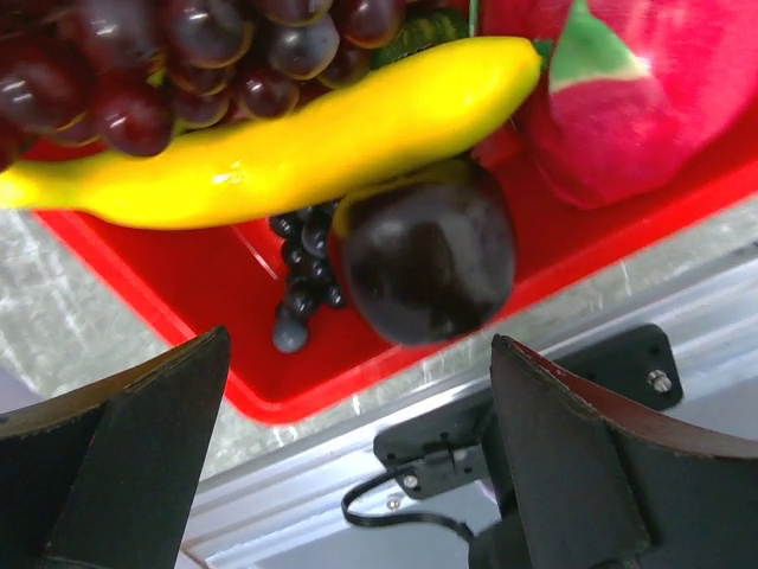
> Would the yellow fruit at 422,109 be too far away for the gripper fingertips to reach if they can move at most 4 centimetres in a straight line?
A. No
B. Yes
B
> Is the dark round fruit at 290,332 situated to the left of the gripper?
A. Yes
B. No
A
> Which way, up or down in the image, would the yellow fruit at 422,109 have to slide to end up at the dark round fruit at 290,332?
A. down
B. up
A
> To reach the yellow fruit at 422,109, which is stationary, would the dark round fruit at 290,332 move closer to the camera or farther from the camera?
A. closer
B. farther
A
